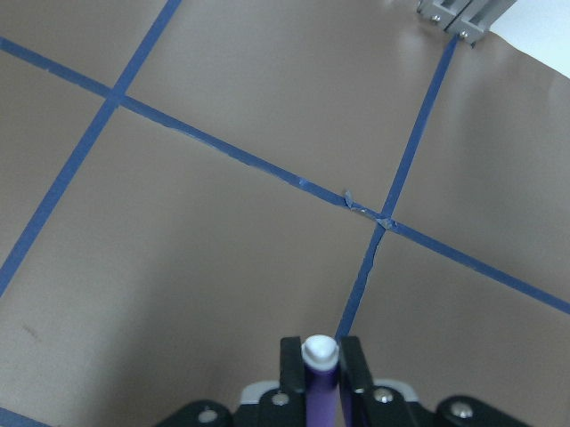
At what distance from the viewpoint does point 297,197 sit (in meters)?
0.347

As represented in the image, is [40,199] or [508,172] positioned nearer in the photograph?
[40,199]

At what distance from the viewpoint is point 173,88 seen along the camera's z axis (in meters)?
0.345

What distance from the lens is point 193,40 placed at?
1.174ft

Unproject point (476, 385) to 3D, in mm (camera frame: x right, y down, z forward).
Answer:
(159, 143, 345)

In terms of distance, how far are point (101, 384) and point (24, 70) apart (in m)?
0.247

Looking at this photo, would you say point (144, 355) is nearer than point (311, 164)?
Yes

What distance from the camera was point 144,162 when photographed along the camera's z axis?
32.7cm

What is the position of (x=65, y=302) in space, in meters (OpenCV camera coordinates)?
(-0.159, 0.062, 0.296)

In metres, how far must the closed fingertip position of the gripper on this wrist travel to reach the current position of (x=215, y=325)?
0.169

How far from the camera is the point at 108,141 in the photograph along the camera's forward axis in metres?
0.325

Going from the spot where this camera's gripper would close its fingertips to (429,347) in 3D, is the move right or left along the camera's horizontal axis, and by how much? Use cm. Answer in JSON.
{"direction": "right", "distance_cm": 10.6}

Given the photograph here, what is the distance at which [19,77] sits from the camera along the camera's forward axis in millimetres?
321

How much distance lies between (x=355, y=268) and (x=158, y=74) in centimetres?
23.1

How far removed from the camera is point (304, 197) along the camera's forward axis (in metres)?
0.349

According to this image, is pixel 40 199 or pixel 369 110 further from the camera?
pixel 369 110

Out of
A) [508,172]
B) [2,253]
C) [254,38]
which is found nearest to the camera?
[2,253]

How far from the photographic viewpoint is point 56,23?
0.336 meters

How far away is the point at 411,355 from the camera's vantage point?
0.339 meters

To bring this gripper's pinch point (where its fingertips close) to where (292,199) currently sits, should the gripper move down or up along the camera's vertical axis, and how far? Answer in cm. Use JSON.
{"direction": "up", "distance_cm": 7.0}

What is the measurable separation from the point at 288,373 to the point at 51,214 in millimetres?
256

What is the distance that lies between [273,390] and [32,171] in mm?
281

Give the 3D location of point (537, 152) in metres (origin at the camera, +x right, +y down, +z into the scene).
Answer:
(0.247, -0.062, 0.407)

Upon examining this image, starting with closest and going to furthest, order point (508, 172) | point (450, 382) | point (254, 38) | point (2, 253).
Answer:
1. point (2, 253)
2. point (450, 382)
3. point (254, 38)
4. point (508, 172)

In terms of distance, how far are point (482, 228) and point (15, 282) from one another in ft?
1.253

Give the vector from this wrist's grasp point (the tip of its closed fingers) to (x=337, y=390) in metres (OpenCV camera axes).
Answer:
(0.003, -0.002, -0.030)

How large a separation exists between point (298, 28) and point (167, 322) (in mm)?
282
